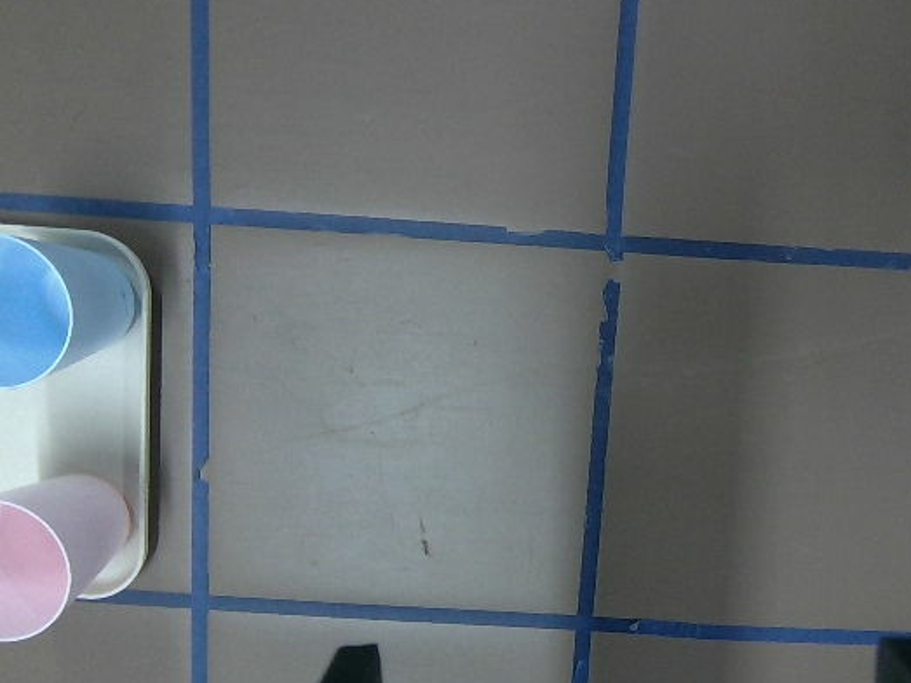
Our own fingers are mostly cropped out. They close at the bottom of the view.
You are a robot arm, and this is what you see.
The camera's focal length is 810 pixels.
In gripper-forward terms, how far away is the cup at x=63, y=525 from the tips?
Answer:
Roughly 254 mm
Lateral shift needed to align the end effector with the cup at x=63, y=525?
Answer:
275 mm to the left
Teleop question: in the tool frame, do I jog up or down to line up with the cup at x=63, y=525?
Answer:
Down
